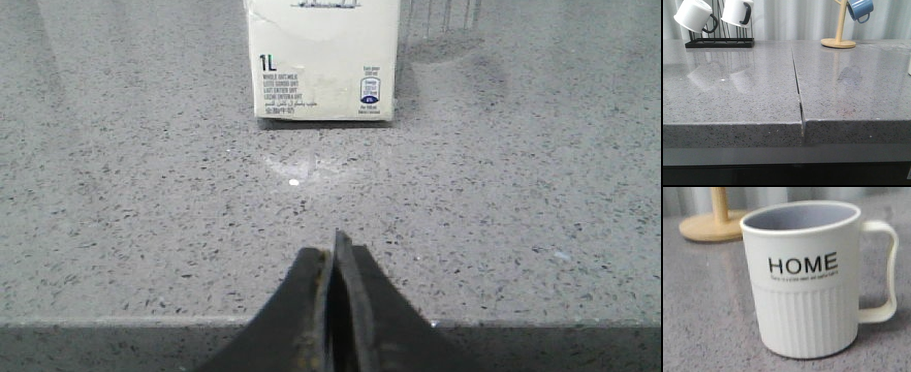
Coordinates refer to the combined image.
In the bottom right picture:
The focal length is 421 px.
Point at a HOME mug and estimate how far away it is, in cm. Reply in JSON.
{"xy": [804, 283], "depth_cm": 27.2}
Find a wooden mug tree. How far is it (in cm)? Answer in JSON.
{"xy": [712, 219], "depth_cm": 65.5}
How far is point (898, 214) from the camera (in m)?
0.631
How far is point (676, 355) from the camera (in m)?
0.325
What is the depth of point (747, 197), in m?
0.773
